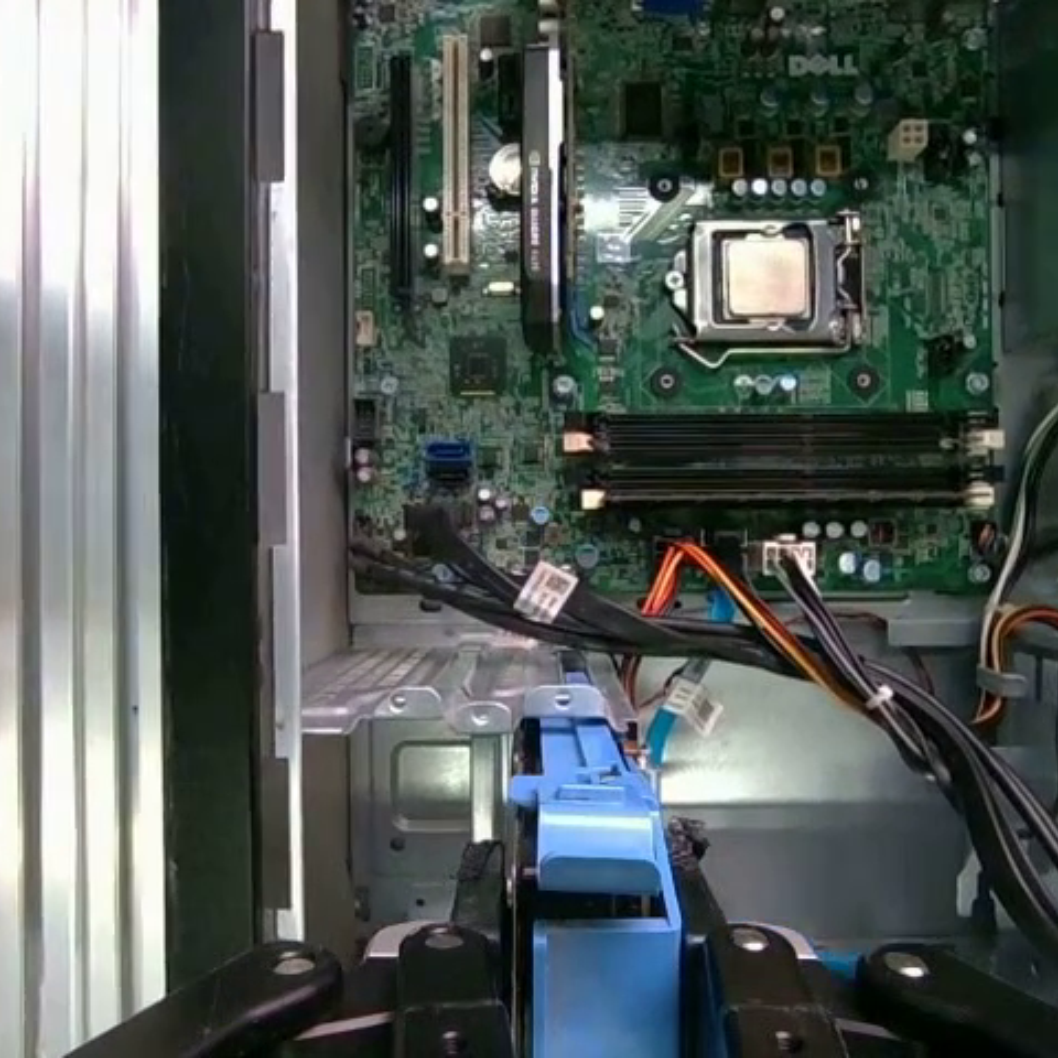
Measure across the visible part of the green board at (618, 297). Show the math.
True span ~ 24.2 cm
Edges: (355, 297), (990, 297)
Apparent span = 990 - 355 = 635 px
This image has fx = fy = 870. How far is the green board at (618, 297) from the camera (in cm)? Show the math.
Distance from the camera = focal length * true span / apparent span = 870 * 24.2 / 635 = 33.2 cm
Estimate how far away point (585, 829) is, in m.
0.124
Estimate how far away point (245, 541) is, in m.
0.175
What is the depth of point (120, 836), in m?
0.353
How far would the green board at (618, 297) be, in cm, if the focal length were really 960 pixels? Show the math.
Distance from the camera = focal length * true span / apparent span = 960 * 24.2 / 635 = 36.6 cm
